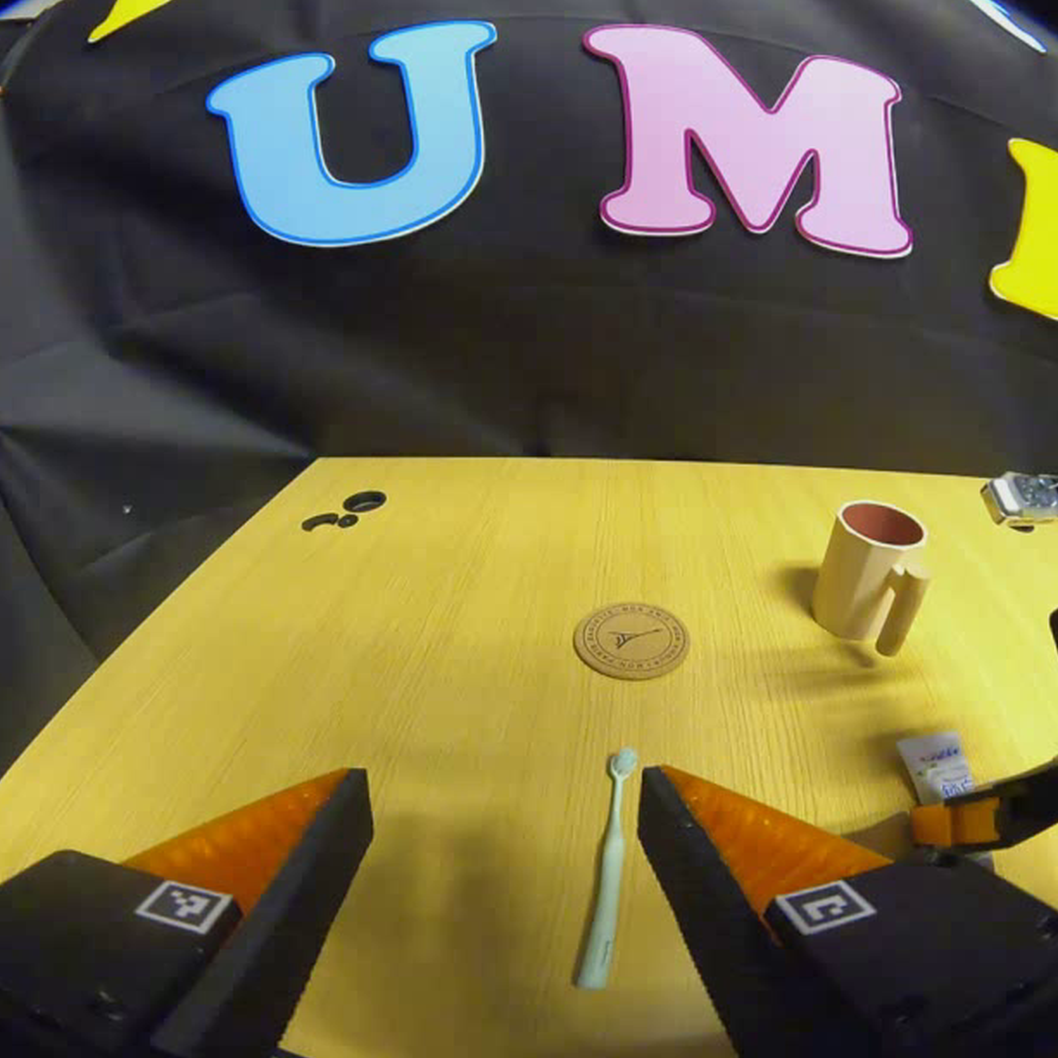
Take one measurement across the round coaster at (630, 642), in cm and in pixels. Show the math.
True size ≈ 9.0 cm
Opposite edges: (573, 642), (689, 642)
Apparent size = 689 - 573 = 116 px
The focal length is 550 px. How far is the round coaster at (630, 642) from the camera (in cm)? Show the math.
Depth = focal length × true size / apparent size = 550 × 9.0 / 116 = 42.7 cm
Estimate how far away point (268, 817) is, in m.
0.112
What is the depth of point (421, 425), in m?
0.692
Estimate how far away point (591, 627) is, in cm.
42.1
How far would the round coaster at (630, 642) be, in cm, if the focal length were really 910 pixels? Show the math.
Depth = focal length × true size / apparent size = 910 × 9.0 / 116 = 70.6 cm
